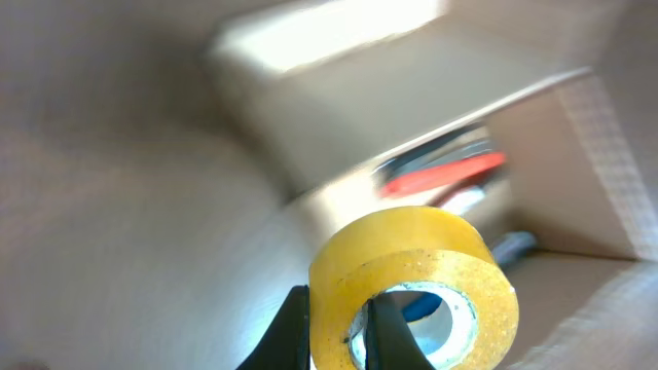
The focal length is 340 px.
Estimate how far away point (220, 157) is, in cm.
24.2
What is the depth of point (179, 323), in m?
0.226
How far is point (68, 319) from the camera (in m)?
0.210
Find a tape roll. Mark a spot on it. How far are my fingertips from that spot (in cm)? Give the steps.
Where the fingertips would meet: at (329, 304), depth: about 9.5 cm
Tape roll: at (412, 248), depth: about 7.4 cm
Forward = object depth - fingertip depth = 7.4 - 9.5 = -2.1 cm
Right of the fingertips: about 1.9 cm
Down from the fingertips: about -2.0 cm
Distance = sqrt(forward^2 + right^2 + down^2) = sqrt((-2.1)^2 + 1.9^2 + (-2.0)^2) = 3.5 cm
